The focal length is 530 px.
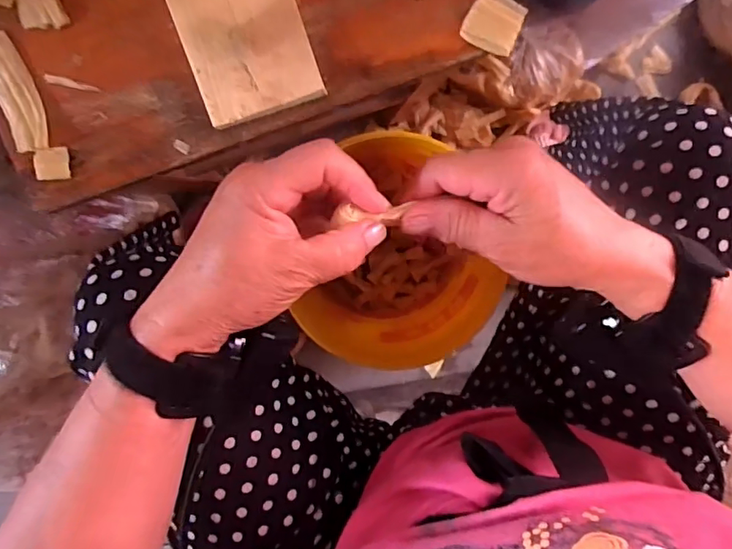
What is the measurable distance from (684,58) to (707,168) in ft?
1.937

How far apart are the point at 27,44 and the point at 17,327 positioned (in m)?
0.247

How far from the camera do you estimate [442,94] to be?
0.746 meters

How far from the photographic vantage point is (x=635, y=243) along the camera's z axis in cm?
26.0

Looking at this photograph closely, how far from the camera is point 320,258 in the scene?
25.6cm

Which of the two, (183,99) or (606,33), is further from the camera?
(606,33)

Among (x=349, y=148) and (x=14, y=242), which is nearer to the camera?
(x=14, y=242)

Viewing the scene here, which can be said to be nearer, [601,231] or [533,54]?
[601,231]

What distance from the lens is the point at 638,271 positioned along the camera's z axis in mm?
255

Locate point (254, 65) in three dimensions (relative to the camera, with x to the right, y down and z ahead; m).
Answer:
(-0.071, -0.136, 0.343)

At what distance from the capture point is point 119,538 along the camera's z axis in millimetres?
272

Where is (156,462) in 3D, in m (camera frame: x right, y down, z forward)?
(-0.104, 0.094, 0.276)

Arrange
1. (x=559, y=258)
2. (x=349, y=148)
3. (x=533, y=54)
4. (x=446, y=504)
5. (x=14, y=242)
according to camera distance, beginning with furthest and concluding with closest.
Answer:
(x=533, y=54), (x=349, y=148), (x=14, y=242), (x=446, y=504), (x=559, y=258)

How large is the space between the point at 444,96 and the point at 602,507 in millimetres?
615

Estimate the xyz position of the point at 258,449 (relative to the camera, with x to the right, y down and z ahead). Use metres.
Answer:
(-0.072, 0.119, 0.370)

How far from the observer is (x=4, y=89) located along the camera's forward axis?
0.355 meters

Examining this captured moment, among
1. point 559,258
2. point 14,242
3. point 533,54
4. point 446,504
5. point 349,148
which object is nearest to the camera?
point 559,258

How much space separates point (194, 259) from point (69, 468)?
122 mm

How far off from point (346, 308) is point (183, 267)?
49.0cm

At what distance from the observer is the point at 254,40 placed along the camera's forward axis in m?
0.341

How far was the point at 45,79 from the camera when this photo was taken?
351mm

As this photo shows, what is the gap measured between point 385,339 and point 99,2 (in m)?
0.468

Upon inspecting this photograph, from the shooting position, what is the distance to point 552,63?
702 millimetres
